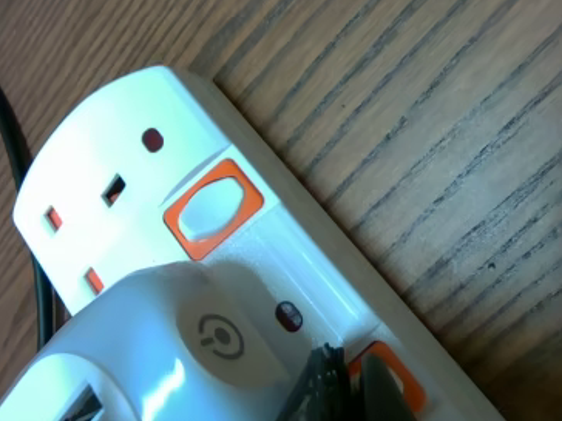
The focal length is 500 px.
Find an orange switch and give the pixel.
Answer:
(405, 384)

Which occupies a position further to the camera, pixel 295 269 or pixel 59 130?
pixel 59 130

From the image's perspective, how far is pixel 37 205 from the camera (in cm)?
14.6

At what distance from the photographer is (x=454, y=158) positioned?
0.109 metres

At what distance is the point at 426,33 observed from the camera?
11.1 cm

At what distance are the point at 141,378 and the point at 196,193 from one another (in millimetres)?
48

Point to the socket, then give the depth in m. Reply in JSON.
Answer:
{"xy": [145, 182], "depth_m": 0.127}

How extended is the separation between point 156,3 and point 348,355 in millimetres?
117

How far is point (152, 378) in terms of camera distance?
0.083 m

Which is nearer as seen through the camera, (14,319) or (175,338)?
(175,338)

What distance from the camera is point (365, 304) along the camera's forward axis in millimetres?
103

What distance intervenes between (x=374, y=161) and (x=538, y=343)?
55mm

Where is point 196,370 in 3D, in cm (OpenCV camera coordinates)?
(-1.3, 2.5, 8.3)

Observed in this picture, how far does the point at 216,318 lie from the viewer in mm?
94

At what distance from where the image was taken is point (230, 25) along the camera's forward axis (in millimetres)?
141

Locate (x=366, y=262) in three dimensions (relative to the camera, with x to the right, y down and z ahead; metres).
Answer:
(0.021, 0.012, 0.118)

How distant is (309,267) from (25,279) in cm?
12.7

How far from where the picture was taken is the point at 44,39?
0.595ft

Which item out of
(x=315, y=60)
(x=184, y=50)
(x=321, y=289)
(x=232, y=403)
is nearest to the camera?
(x=232, y=403)
